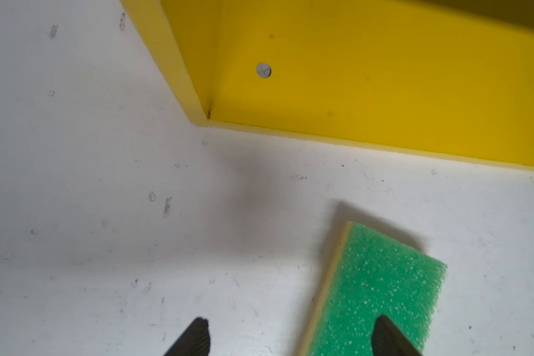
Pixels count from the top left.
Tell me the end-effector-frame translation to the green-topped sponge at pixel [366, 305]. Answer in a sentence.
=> Go 47 millimetres to the right, 41 millimetres down and 42 millimetres forward.
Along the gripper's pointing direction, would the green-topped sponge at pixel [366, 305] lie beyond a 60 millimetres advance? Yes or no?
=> No.
